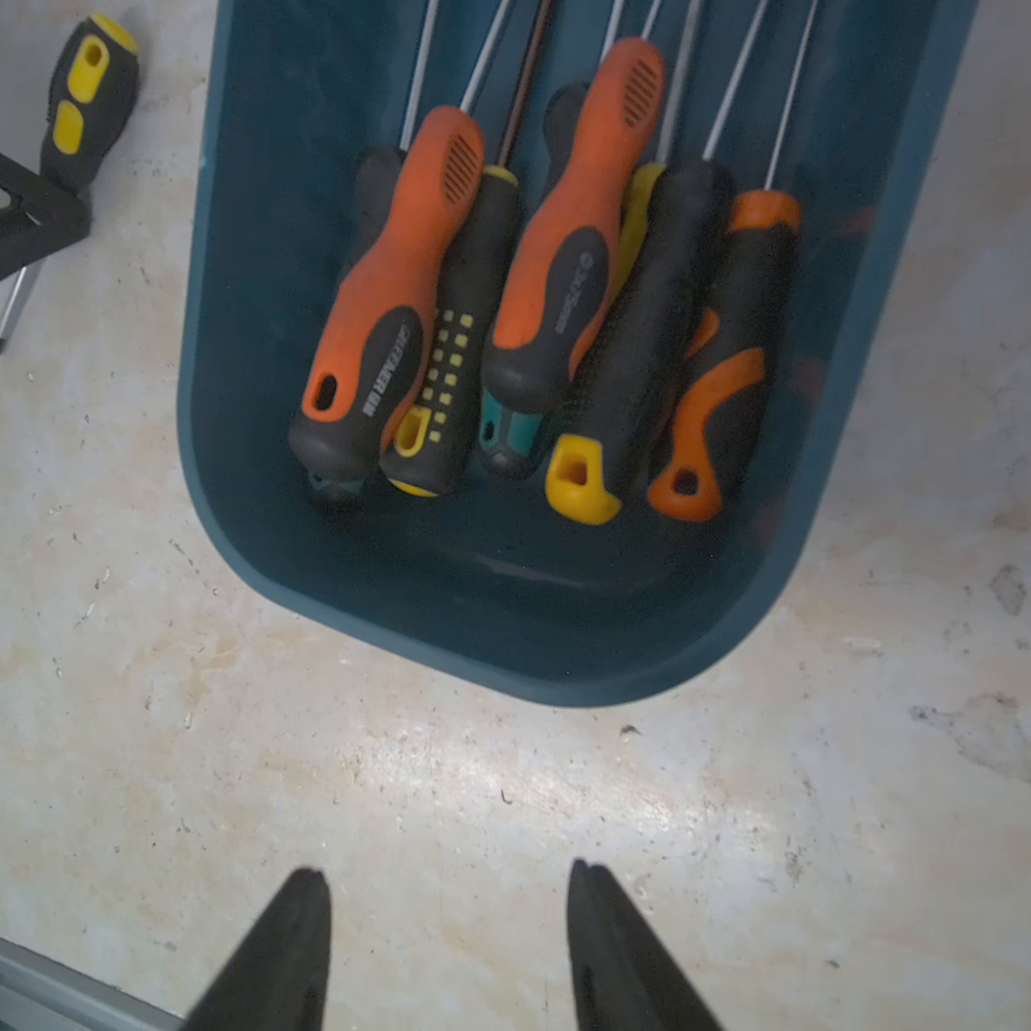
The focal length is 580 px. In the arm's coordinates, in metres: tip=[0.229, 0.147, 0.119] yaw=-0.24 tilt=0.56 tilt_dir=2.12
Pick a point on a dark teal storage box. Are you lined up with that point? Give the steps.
Dark teal storage box: pixel (439, 643)
Going straight down, the gripper lands at: (586, 679)
Offset right in the picture ≈ -0.024 m
Offset up in the picture ≈ 0.023 m
Picture right, in the arm's axes = (cos(yaw), sin(yaw)) = (cos(-0.24), sin(-0.24)) = (0.971, -0.238)
Picture up, in the arm's axes = (-sin(yaw), cos(yaw)) = (0.238, 0.971)
Move = offset right * picture right + offset up * picture up = -0.024 * (0.971, -0.238) + 0.023 * (0.238, 0.971) = (-0.018, 0.028) m
Goal = tip + move = (0.229, 0.147) + (-0.018, 0.028) = (0.211, 0.175) m
Distance to move = sqrt((-0.018)^2 + 0.028^2) = 0.033 m
Lined up (within 0.02 m)? 0.033 >= 0.02, so no
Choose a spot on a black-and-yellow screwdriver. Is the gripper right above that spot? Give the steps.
Black-and-yellow screwdriver: pixel (87, 98)
Going straight down, the gripper lands at: (586, 679)
Offset right in the picture ≈ -0.196 m
Offset up in the picture ≈ 0.204 m
Picture right, in the arm's axes = (cos(yaw), sin(yaw)) = (cos(-0.24), sin(-0.24)) = (0.971, -0.238)
Picture up, in the arm's axes = (-sin(yaw), cos(yaw)) = (0.238, 0.971)
Move = offset right * picture right + offset up * picture up = -0.196 * (0.971, -0.238) + 0.204 * (0.238, 0.971) = (-0.142, 0.245) m
Goal = tip + move = (0.229, 0.147) + (-0.142, 0.245) = (0.087, 0.392) m
Distance to move = sqrt((-0.142)^2 + 0.245^2) = 0.283 m
Lined up (within 0.02 m)? 0.283 >= 0.02, so no
